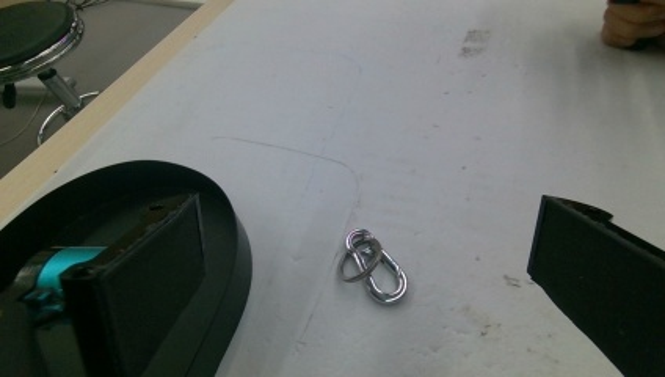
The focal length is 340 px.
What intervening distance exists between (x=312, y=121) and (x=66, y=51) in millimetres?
906

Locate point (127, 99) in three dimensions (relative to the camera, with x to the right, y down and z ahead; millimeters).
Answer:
(-212, -91, 351)

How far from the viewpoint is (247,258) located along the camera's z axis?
0.196 m

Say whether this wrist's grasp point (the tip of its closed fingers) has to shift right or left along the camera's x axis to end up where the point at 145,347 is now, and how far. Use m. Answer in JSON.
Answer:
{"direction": "left", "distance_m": 0.046}

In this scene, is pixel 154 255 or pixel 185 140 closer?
pixel 154 255

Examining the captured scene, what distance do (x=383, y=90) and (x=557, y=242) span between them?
23.4 centimetres

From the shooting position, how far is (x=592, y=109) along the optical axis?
26.4 centimetres

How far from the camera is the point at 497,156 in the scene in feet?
0.798

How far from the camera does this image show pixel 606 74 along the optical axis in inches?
11.29

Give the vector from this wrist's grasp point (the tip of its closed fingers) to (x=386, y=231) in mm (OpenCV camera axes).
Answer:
(24, 21, 102)

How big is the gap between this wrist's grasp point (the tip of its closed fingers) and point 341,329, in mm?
98

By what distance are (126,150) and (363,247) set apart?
21.3cm

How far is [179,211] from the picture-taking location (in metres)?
0.079

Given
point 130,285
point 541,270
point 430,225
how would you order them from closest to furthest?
point 130,285, point 541,270, point 430,225

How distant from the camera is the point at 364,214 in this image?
0.733 ft

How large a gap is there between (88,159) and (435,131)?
280 millimetres

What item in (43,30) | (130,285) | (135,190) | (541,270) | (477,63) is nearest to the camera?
(130,285)

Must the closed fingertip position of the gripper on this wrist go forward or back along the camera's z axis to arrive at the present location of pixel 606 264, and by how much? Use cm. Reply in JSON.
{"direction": "back", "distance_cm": 4.1}

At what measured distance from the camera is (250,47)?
1.165 feet

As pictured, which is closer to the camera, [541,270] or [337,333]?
[541,270]

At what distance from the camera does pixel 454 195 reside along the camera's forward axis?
0.742 feet

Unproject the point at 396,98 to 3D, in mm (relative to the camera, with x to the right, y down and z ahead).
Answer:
(55, -76, 290)

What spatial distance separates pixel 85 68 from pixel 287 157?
178.7 centimetres

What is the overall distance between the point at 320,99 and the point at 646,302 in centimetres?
26.1

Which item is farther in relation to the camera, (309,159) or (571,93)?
(571,93)

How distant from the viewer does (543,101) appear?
0.899ft

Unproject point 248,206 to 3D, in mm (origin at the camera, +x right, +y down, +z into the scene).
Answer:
(-57, 13, 234)
